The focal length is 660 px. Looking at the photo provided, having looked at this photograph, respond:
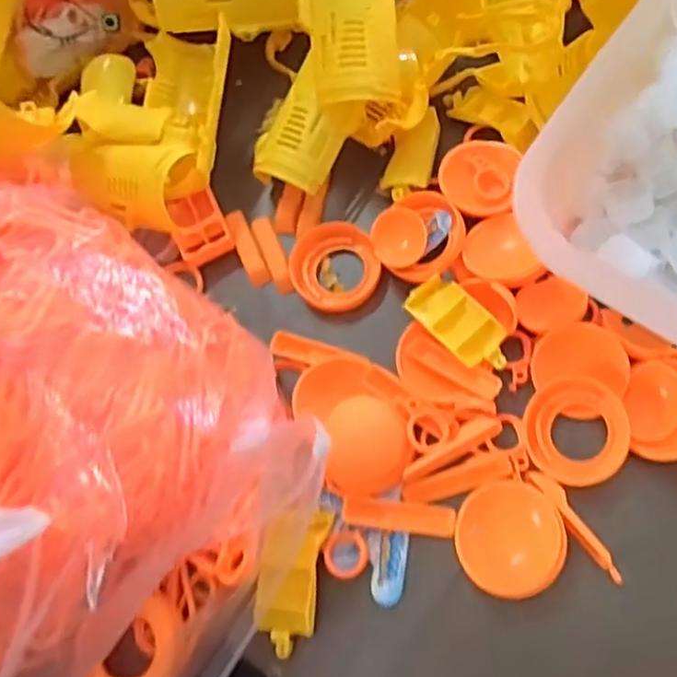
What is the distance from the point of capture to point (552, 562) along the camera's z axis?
1.116ft

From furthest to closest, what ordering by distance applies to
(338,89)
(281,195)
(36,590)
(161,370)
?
(281,195) → (338,89) → (161,370) → (36,590)

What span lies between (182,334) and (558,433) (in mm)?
219

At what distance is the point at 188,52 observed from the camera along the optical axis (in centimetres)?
48.5

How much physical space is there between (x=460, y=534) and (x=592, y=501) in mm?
75

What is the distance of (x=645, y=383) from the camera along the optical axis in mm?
357

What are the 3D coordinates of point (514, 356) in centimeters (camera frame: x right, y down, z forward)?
(10.8, 1.0, 39.4)

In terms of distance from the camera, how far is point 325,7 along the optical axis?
0.398 meters

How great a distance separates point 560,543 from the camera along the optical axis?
344mm

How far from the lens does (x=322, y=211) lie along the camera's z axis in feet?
1.517

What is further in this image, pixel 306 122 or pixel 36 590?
pixel 306 122

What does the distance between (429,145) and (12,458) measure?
0.300 metres

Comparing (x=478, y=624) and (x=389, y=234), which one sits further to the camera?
(x=389, y=234)

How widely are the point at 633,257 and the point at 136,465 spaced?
0.281 metres

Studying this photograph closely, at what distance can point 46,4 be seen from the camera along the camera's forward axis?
502mm

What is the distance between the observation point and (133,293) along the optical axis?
38.8 cm

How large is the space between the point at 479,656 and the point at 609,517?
9.9 centimetres

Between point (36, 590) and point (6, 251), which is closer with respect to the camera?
point (36, 590)

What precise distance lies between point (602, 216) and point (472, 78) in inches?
6.15

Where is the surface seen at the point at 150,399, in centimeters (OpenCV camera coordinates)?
(-9.3, 2.9, 36.1)

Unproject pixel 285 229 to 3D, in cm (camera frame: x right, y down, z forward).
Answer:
(-3.3, -7.6, 45.7)

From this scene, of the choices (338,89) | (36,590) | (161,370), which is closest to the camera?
(36,590)

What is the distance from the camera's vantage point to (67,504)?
1.118 ft
